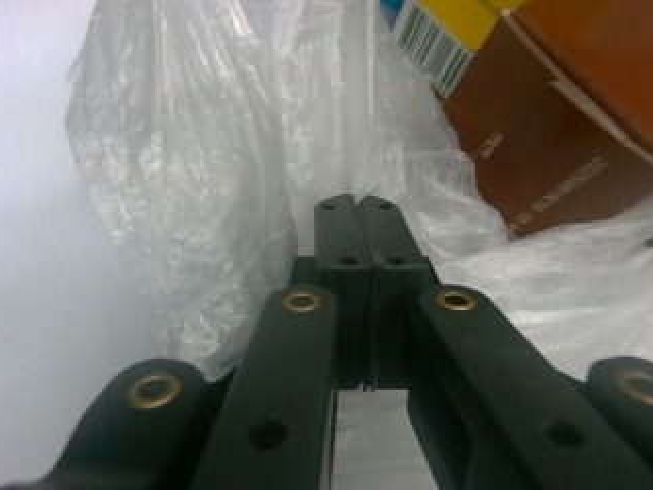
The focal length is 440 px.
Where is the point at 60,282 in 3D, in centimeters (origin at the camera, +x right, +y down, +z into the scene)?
(-6.5, 0.9, 10.6)

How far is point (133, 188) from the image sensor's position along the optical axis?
105mm

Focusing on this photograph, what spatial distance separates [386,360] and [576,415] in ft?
0.125

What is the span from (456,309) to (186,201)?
6.8 cm

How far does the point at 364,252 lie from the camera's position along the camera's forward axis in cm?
9.0

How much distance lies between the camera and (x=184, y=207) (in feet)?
0.346

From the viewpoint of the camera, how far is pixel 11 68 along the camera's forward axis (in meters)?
0.129

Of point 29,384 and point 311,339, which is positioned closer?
point 311,339

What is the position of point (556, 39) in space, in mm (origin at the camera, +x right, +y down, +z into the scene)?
(47, -42, 91)

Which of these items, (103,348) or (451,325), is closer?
(451,325)

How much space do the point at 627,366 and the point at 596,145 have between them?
5.7 centimetres

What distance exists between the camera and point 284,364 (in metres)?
0.061

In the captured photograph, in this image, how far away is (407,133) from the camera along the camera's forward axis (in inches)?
5.20

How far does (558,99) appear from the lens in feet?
0.314

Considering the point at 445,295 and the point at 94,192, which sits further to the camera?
the point at 94,192

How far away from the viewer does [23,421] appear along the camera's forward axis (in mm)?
92

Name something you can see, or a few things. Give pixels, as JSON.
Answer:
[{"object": "plastic bag", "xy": [227, 164]}]

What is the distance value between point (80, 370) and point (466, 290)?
86 millimetres
